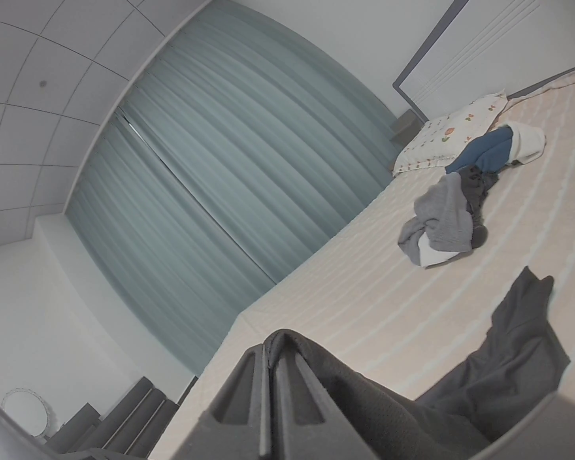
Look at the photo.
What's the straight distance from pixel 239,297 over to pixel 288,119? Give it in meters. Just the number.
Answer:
1.59
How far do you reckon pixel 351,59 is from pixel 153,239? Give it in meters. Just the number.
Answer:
2.35
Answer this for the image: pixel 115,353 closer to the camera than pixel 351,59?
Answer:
No
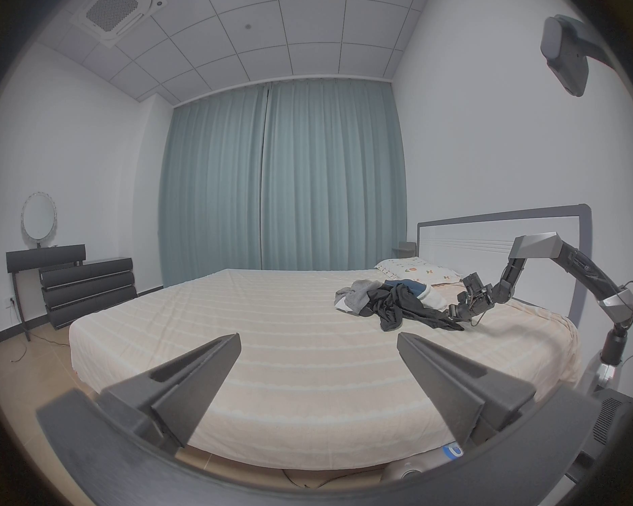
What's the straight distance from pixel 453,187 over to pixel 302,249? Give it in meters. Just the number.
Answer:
1.55
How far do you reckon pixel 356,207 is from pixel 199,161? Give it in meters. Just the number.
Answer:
2.11
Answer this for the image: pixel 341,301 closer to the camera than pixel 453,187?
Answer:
Yes
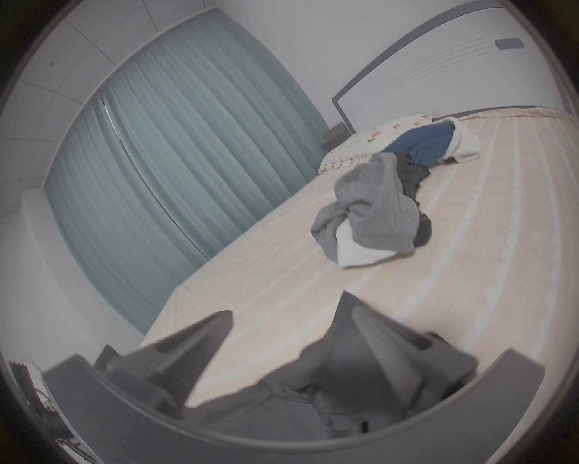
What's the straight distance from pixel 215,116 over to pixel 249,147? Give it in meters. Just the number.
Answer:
0.43
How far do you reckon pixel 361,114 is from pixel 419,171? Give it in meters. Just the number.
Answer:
0.92
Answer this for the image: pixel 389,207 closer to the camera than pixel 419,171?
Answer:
Yes
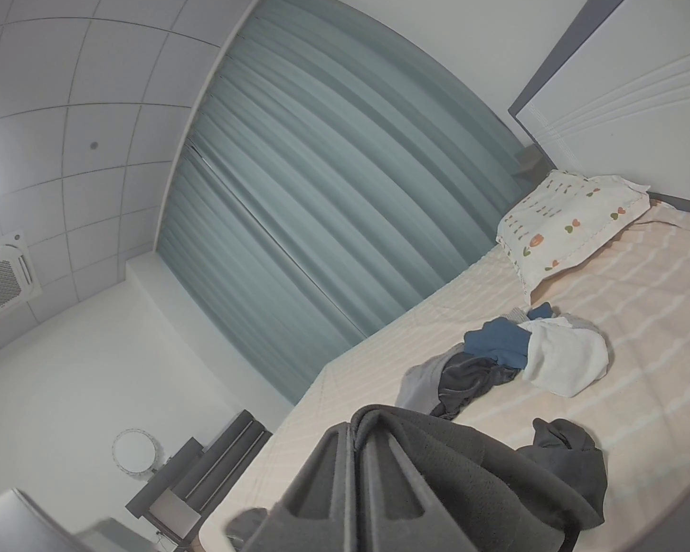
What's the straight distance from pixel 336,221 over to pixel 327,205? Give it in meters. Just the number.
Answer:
0.13
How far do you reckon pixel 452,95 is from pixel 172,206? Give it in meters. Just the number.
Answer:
2.88
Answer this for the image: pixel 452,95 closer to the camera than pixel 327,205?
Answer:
Yes
